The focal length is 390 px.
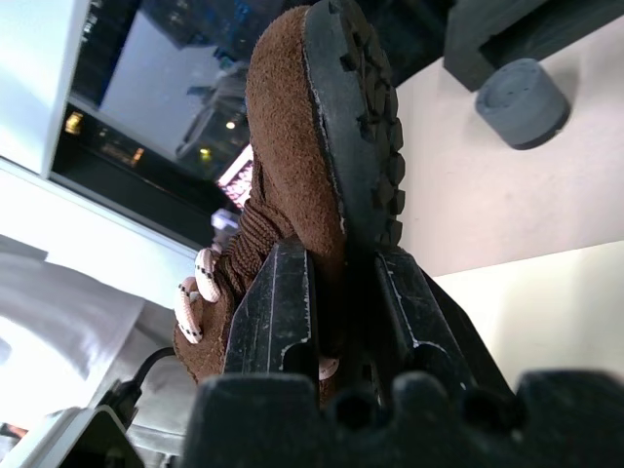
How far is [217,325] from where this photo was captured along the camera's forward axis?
10.6cm

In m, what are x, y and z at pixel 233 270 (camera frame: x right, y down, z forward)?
(-0.020, 0.011, 0.108)

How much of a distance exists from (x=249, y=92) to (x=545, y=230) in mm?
315

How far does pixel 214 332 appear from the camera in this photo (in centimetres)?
10.7

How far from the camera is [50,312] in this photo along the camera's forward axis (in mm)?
786

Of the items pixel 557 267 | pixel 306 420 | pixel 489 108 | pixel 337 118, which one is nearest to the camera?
pixel 306 420

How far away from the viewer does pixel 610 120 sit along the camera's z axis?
1.051 ft

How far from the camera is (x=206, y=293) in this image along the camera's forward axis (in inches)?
4.16

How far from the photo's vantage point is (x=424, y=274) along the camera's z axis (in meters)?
0.078

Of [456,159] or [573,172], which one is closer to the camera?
[573,172]

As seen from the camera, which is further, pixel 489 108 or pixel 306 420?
pixel 489 108

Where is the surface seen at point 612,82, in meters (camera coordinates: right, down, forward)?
(0.270, -0.132, 0.336)

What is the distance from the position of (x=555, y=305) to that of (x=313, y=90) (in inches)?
9.78

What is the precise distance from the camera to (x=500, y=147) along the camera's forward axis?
0.409m

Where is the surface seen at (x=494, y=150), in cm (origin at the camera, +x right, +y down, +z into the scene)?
(20.3, -8.8, 41.3)

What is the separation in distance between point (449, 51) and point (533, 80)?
0.472 feet

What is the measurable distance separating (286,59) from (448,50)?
445 mm

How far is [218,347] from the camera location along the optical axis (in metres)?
0.106

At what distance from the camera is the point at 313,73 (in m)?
0.086

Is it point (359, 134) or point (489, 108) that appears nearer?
point (359, 134)

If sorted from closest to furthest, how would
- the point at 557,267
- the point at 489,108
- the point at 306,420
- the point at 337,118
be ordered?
the point at 306,420
the point at 337,118
the point at 557,267
the point at 489,108

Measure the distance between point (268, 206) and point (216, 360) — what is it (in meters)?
0.046

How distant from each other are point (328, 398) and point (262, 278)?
34 mm
